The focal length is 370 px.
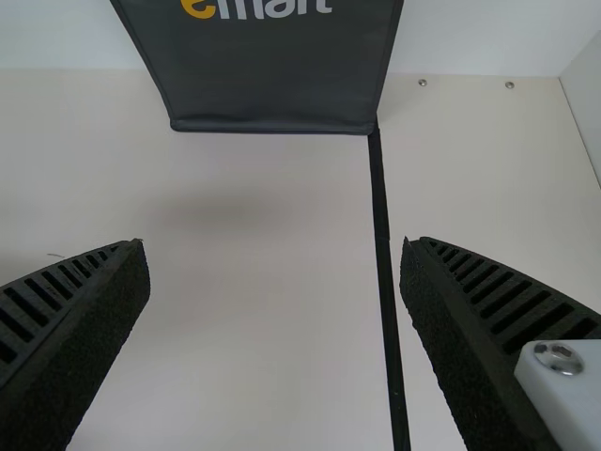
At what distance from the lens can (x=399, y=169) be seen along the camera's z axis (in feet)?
1.681

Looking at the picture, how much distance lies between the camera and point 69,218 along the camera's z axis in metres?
0.474

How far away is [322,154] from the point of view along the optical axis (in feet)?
1.709

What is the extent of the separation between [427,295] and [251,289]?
36.0cm

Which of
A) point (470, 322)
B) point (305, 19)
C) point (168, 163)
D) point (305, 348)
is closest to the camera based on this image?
point (470, 322)

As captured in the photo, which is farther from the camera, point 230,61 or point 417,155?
point 417,155

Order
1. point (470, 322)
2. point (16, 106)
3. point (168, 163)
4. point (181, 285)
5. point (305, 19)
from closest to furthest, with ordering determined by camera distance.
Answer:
point (470, 322) → point (305, 19) → point (181, 285) → point (168, 163) → point (16, 106)

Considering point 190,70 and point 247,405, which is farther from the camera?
point 190,70

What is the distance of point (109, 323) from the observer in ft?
0.295

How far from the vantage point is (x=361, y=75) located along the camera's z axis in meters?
0.451

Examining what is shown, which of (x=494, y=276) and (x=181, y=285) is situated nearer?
(x=494, y=276)

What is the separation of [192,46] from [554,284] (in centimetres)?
51.0

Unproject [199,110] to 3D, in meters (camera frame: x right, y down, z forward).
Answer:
(-0.141, -0.159, 0.509)

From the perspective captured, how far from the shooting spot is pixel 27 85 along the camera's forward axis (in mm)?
570

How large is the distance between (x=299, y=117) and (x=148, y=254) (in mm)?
271

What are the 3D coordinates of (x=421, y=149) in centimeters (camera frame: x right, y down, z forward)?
(17.1, -10.8, 52.7)

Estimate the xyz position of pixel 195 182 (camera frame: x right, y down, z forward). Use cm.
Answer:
(-14.3, -5.7, 49.9)

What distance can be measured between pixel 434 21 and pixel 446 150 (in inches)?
7.11

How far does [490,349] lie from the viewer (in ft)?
0.231

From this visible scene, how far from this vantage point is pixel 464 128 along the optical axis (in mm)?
544

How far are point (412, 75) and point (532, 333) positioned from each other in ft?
1.944

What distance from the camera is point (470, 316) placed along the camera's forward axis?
0.079 metres

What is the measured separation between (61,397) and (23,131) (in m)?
0.610
